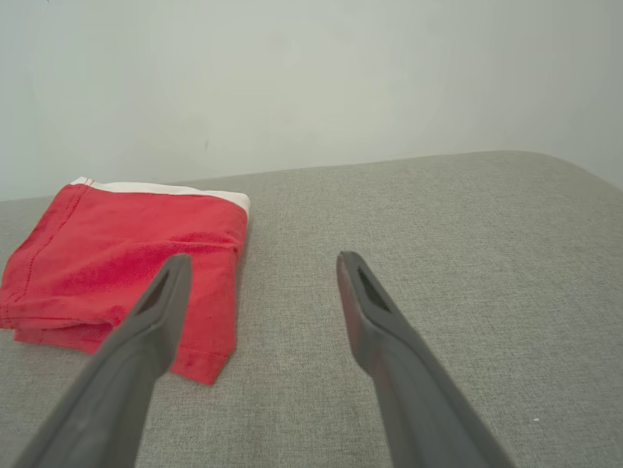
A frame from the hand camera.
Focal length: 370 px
How much more depth does pixel (418, 225) have than pixel (311, 287)?
Answer:
6.2 centimeters
Along the viewing direction, how far away is pixel (361, 47)?
Answer:
56.4 centimeters
need distance pixel (346, 108) to pixel (293, 198)
Answer:
28.3 centimeters
how far is it pixel (309, 450) to pixel (303, 31)
Answer:
55.3 centimeters
In terms of distance to the camera, which is greater: pixel (346, 108) or pixel (309, 450)?
Answer:
pixel (346, 108)
